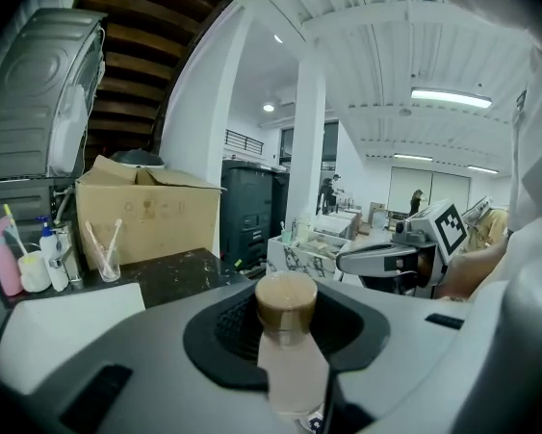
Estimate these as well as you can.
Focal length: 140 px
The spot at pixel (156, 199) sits 0.43 meters from the camera.
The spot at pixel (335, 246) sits 1.00 meters from the camera.
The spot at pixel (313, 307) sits 0.08 meters from the camera.
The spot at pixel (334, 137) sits 5.34 meters from the camera.
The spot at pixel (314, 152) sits 1.24 meters from the camera.
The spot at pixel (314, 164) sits 1.29 meters from the camera.
